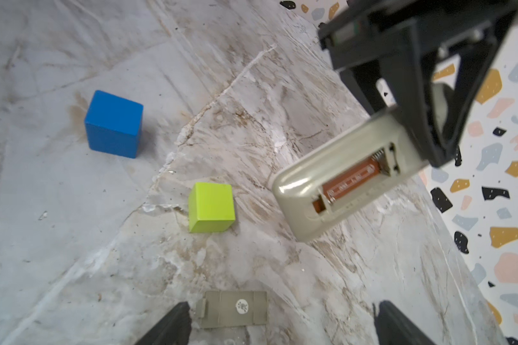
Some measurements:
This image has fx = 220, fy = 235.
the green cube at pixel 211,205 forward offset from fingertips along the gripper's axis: 8.3 centimeters
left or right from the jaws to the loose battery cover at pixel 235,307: left
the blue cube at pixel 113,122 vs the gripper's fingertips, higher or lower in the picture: higher
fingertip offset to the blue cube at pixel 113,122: left by 11.8 centimeters; up by 5.9 centimeters; forward by 9.5 centimeters
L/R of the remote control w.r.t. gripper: right
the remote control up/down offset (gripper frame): up by 2.4 centimeters
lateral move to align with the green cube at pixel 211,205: left by 5.4 centimeters
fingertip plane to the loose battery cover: 5.4 centimeters
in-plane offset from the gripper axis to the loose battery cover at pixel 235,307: left by 3.8 centimeters; down by 6.9 centimeters
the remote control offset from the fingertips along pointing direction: 5.1 centimeters
